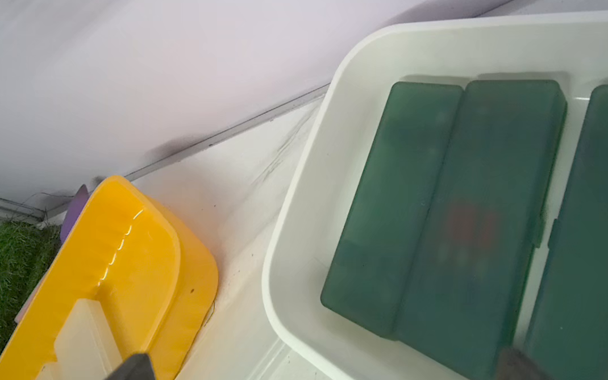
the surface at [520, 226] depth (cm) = 25
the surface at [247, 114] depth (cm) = 52
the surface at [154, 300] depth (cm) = 49
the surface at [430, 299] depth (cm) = 27
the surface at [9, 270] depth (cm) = 65
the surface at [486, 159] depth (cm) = 27
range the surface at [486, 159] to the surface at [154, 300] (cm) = 41
